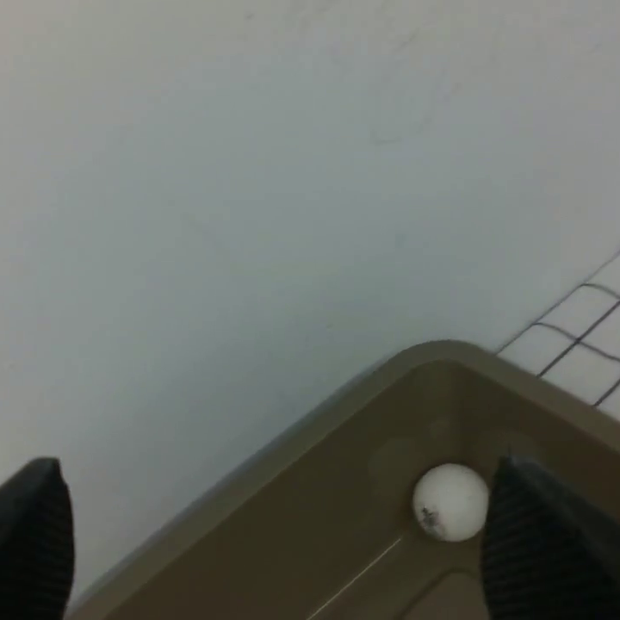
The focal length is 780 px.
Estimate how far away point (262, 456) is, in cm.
42.8
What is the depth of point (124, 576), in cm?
36.5
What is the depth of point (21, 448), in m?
0.336
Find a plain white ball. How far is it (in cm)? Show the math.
Location: (450, 489)
Edges: (446, 541), (454, 464)
Size in the image = √((454 - 446)² + (541 - 464)²) = 77 px
Physical size ≈ 4.1 cm
Distance = focal length × physical size / size in the image = 780 × 4.1 / 77 = 41.5 cm
